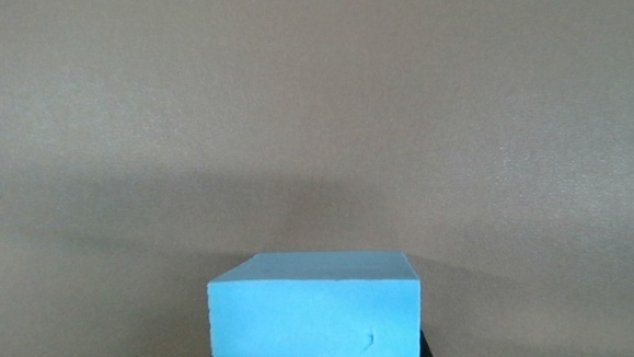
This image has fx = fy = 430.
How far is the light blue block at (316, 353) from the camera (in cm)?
11.9
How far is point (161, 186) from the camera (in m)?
0.180
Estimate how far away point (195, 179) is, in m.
0.179
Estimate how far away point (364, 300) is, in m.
0.114
